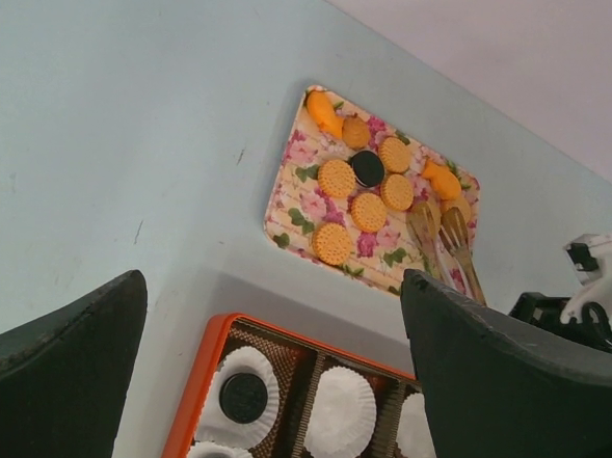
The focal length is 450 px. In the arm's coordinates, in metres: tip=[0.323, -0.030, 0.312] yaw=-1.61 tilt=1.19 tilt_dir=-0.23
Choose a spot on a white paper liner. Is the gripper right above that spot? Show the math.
White paper liner: pixel (234, 434)
Spot straight below the gripper: (137, 322)
Gap right in the image ≈ 0.095 m
Gap up in the image ≈ -0.102 m
Image right, in the arm's axes = (cos(yaw), sin(yaw)) = (cos(-1.61), sin(-1.61)) = (-0.039, -0.999)
Image up, in the arm's axes = (-sin(yaw), cos(yaw)) = (0.999, -0.039)
Move = gap right · image right + gap up · image up = 0.095 · (-0.039, -0.999) + (-0.102) · (0.999, -0.039) = (-0.106, -0.091) m
Goal = tip + move = (0.323, -0.030) + (-0.106, -0.091) = (0.217, -0.121) m
Distance to move = √((-0.106)² + (-0.091)²) = 0.140 m
Lined up (within 0.02 m)? 0.140 ≥ 0.02, so no
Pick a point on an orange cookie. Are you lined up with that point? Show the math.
Orange cookie: pixel (368, 208)
Spot straight below the gripper: (137, 322)
Gap right in the image ≈ 0.256 m
Gap up in the image ≈ 0.138 m
Image right, in the arm's axes = (cos(yaw), sin(yaw)) = (cos(-1.61), sin(-1.61)) = (-0.039, -0.999)
Image up, in the arm's axes = (-sin(yaw), cos(yaw)) = (0.999, -0.039)
Move = gap right · image right + gap up · image up = 0.256 · (-0.039, -0.999) + 0.138 · (0.999, -0.039) = (0.128, -0.261) m
Goal = tip + move = (0.323, -0.030) + (0.128, -0.261) = (0.451, -0.291) m
Distance to move = √(0.128² + (-0.261)²) = 0.291 m
Lined up (within 0.02 m)? 0.291 ≥ 0.02, so no
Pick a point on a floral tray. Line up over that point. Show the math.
Floral tray: pixel (301, 208)
Spot straight below the gripper: (137, 322)
Gap right in the image ≈ 0.171 m
Gap up in the image ≈ 0.131 m
Image right, in the arm's axes = (cos(yaw), sin(yaw)) = (cos(-1.61), sin(-1.61)) = (-0.039, -0.999)
Image up, in the arm's axes = (-sin(yaw), cos(yaw)) = (0.999, -0.039)
Move = gap right · image right + gap up · image up = 0.171 · (-0.039, -0.999) + 0.131 · (0.999, -0.039) = (0.124, -0.176) m
Goal = tip + move = (0.323, -0.030) + (0.124, -0.176) = (0.447, -0.206) m
Distance to move = √(0.124² + (-0.176)²) = 0.215 m
Lined up already (within 0.02 m)? 0.215 ≥ 0.02, so no
